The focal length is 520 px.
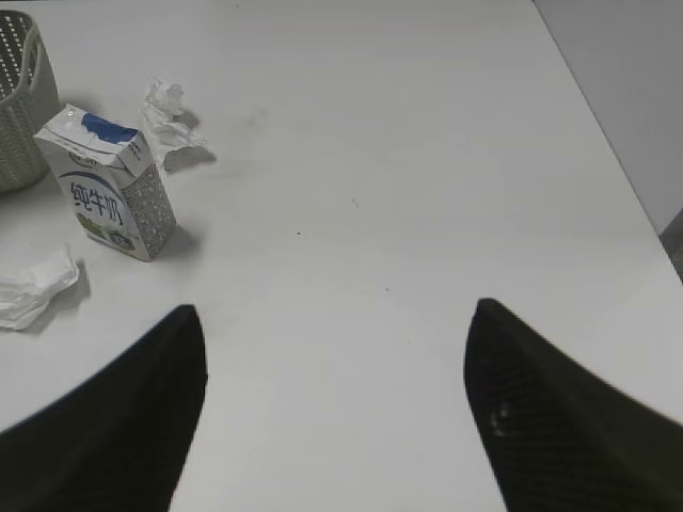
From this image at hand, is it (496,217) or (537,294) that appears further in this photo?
(496,217)

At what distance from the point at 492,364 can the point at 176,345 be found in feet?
0.204

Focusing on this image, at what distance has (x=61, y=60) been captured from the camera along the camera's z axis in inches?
24.36

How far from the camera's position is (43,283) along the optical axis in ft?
1.317

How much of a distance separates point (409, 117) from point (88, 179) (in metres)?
0.304

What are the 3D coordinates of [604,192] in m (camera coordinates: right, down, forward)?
(0.226, -0.038, 0.457)

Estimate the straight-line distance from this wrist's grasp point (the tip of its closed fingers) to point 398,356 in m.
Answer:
0.259

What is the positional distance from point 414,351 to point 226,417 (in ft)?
0.447

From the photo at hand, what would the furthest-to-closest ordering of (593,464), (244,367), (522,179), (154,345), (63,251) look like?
(522,179), (63,251), (244,367), (154,345), (593,464)

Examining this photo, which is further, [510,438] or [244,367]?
[244,367]

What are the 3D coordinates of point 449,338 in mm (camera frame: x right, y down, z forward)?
(76, 73, 376)

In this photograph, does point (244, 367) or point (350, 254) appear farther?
point (350, 254)

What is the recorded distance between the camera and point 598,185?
463 millimetres

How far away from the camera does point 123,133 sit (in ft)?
1.199

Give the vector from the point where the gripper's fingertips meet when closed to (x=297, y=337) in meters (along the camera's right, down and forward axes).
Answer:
(-0.033, 0.049, 0.264)

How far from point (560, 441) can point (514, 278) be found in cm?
33.8

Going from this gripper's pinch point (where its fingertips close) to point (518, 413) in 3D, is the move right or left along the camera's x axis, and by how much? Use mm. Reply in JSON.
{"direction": "right", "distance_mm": 33}

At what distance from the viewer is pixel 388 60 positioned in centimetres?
59.1

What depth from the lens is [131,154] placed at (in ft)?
1.192

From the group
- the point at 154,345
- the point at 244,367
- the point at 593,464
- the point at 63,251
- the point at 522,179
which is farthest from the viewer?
the point at 522,179

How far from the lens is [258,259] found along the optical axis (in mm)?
431

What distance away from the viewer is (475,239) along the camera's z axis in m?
0.430

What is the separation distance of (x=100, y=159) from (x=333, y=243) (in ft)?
0.606

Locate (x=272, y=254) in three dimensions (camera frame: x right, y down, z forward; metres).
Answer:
(-0.059, 0.015, 0.434)

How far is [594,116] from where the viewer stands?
20.58 inches

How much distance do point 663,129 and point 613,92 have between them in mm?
84

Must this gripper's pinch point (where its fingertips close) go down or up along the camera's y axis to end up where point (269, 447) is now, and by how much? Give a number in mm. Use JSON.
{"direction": "down", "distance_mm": 110}
